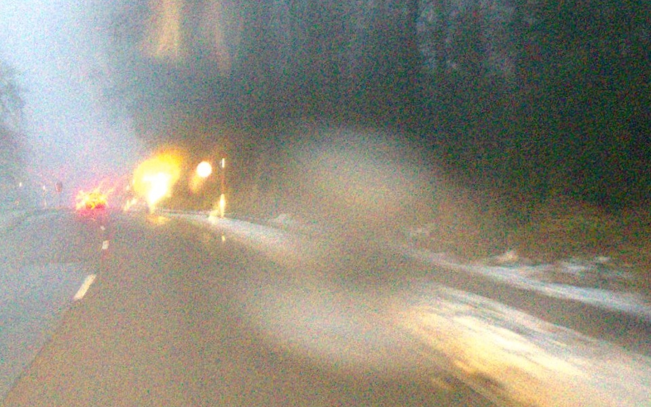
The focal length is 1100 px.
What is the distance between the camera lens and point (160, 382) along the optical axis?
8625 mm

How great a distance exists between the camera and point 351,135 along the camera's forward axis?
134 ft

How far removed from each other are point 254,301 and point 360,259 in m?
6.49

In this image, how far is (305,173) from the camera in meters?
46.2

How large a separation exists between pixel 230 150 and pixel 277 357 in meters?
38.3

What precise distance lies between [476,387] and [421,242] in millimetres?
18548

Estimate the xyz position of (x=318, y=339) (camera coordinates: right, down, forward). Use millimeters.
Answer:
(-76, 1302, 11091)

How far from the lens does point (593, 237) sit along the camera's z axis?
2331 cm

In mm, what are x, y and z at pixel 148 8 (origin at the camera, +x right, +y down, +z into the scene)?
(-8320, -8788, 51028)

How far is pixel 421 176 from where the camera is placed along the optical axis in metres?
44.1

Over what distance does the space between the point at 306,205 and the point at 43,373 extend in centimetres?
3484

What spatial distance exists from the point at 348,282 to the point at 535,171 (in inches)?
678

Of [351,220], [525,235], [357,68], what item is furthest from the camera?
[357,68]

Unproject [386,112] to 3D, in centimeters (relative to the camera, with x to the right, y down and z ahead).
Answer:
(222, -317, 4053)

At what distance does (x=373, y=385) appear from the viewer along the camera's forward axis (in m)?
8.53

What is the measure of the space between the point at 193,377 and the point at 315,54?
120 ft

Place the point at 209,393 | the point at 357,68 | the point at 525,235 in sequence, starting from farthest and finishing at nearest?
the point at 357,68, the point at 525,235, the point at 209,393

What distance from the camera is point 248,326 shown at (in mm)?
12152

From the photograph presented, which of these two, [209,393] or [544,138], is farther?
[544,138]

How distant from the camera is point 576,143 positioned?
102 ft

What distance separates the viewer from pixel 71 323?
40.0 feet

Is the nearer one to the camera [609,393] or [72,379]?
[609,393]

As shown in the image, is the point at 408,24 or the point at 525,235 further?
the point at 408,24
